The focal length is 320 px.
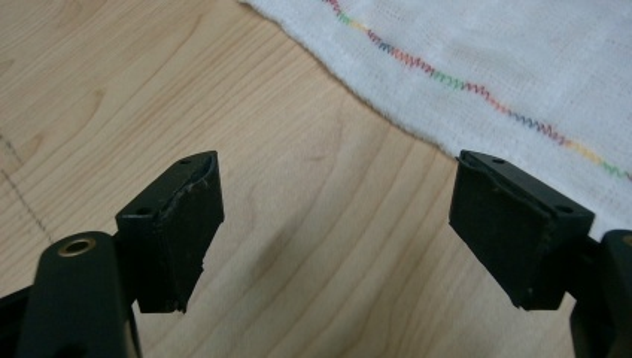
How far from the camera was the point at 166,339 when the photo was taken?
112mm

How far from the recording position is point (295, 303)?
113mm

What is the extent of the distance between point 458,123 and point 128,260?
0.127 meters

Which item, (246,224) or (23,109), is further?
(23,109)

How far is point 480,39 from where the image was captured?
0.153 m

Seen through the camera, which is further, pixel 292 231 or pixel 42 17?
pixel 42 17

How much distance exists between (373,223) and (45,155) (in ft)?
0.489

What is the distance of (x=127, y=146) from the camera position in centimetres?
14.4

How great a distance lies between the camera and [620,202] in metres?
0.118

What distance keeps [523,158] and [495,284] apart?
0.170ft

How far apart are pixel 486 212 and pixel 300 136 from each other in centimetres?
8.1

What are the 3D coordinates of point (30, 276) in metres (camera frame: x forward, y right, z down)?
(0.124, -0.110, 0.038)

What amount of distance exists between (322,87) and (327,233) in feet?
0.224

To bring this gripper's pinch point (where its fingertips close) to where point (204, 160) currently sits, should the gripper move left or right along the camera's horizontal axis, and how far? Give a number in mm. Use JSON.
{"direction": "left", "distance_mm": 36}

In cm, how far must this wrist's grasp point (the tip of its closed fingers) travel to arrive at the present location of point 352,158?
2.8

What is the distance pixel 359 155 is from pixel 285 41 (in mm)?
74

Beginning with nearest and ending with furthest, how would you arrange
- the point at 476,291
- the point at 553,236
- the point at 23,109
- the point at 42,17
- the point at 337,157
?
the point at 553,236
the point at 476,291
the point at 337,157
the point at 23,109
the point at 42,17

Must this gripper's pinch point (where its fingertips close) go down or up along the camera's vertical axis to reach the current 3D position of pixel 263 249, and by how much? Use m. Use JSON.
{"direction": "down", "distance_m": 0.031}

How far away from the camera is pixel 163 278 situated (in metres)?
0.069

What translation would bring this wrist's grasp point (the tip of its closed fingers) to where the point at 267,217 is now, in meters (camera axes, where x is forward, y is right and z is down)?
(0.019, -0.024, 0.019)

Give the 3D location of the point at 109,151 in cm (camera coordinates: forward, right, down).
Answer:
(14.4, -9.3, -1.3)

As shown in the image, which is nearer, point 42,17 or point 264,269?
point 264,269

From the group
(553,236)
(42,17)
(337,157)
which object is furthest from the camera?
(42,17)

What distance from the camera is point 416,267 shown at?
114mm

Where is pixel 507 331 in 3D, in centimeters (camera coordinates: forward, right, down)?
(10.4, 6.2, 5.0)

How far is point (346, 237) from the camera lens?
121mm

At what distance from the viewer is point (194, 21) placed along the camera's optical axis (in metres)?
0.173
